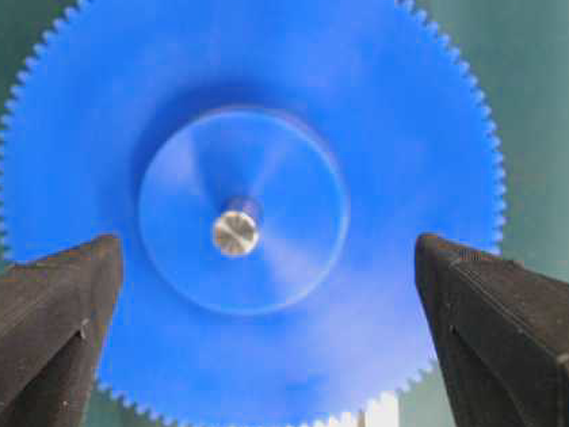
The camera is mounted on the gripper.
Q1. What distance is the big blue gear at pixel (248, 205) from the camera at in cm? No need to be exact. Use a full sentence.
A1. The big blue gear at pixel (248, 205) appears at a camera distance of 25 centimetres.

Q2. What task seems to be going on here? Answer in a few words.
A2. Assembling gears

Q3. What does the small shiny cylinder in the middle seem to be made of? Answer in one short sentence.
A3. It seems to be made of metal.

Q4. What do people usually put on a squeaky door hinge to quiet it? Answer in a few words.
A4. A little oil

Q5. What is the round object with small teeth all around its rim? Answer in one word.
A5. Gear

Q6. In this picture, how far from the camera is the point at (170, 156) in cm? No need to be exact. Use a full sentence.
A6. The camera is separated from the point at (170, 156) by 26 centimetres.

